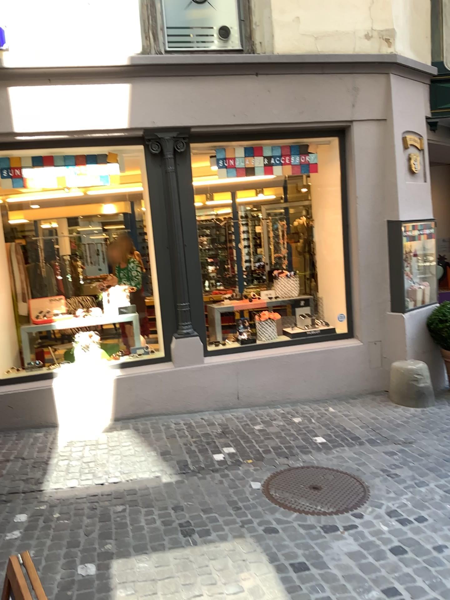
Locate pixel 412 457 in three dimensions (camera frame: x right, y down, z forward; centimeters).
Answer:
(145, 123, 389)

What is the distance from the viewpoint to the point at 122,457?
4.08 meters

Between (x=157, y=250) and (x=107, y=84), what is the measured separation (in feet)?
5.15

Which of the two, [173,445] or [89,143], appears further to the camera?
[89,143]

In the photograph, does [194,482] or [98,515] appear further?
[194,482]

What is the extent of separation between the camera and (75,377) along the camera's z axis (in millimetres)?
4809

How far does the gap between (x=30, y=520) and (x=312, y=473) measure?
1.93 meters

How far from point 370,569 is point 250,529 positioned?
28.1 inches

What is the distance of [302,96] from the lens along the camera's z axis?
4977 mm

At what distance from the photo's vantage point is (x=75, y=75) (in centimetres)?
442

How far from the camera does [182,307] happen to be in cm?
499

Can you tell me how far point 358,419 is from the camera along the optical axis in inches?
186

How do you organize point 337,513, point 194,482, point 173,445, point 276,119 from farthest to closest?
1. point 276,119
2. point 173,445
3. point 194,482
4. point 337,513

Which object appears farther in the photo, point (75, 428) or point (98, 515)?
point (75, 428)

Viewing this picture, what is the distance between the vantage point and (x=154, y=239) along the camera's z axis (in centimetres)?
493

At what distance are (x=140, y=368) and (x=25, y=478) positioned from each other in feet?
4.95

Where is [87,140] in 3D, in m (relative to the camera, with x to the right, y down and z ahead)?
(-1.28, -1.45, 4.60)

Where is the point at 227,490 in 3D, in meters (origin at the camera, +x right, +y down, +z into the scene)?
(0.01, 1.32, 3.46)

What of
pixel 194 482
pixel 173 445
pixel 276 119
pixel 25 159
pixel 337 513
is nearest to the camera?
pixel 337 513

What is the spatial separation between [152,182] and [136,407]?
221cm

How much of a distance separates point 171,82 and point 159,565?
13.0 ft

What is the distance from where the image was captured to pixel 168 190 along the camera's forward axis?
4.83 m

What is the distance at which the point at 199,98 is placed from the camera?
4727 millimetres
